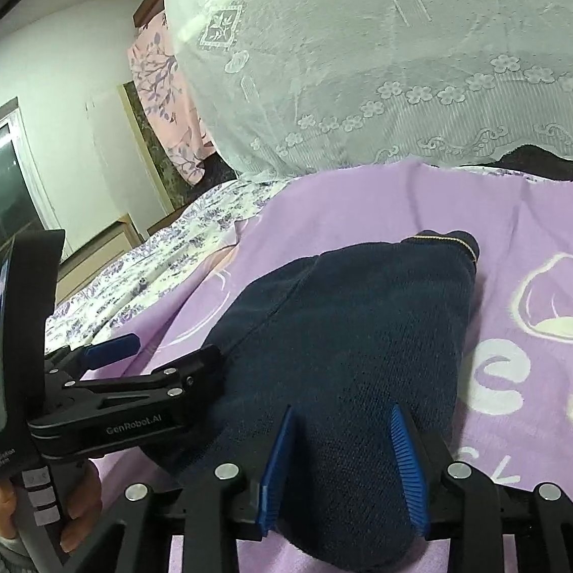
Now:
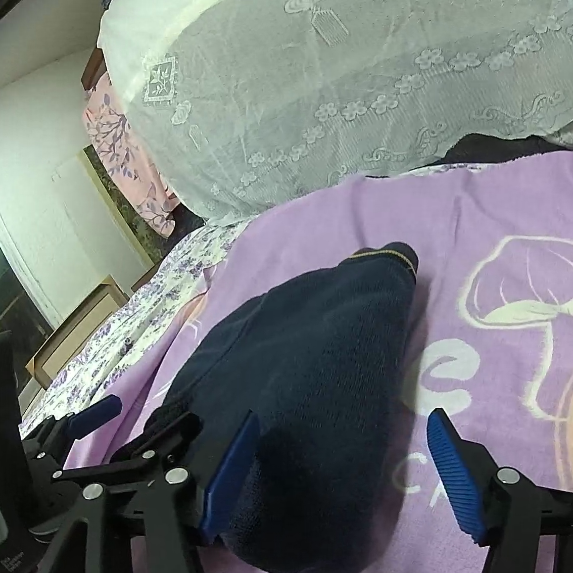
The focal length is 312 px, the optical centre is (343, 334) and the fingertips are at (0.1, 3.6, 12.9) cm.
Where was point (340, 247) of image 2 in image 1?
[394, 226]
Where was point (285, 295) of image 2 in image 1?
[341, 262]
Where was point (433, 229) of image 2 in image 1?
[489, 229]
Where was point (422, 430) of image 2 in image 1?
[474, 425]
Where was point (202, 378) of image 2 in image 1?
[244, 339]
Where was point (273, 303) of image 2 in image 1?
[328, 269]
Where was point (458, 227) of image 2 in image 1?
[514, 232]
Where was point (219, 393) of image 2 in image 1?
[265, 360]
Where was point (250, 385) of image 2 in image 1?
[301, 355]
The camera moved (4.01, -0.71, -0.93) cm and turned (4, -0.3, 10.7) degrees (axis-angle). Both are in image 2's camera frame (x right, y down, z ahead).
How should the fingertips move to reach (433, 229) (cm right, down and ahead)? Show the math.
Match in image 1: (489, 229)
Lens distortion: too large to triangulate
Depth: about 30.9 cm
Right of the camera: about 9.6 cm
Down from the camera: about -11.1 cm
Offset = (right, down, depth) - fingertips = (9.6, -11.1, 30.9) - (0.1, 3.6, 12.9) = (9.5, -14.7, 18.0) cm
Between the fingers? no
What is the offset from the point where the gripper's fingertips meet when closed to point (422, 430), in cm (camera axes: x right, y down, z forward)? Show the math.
Match in image 1: (474, 425)
Lens distortion: too large to triangulate
Depth: about 16.6 cm
Right of the camera: about 4.4 cm
Down from the camera: about 5.5 cm
Offset = (right, down, depth) - fingertips = (4.4, 5.5, 16.6) - (0.1, 3.6, 12.9) = (4.3, 1.9, 3.7) cm
Between the fingers? no
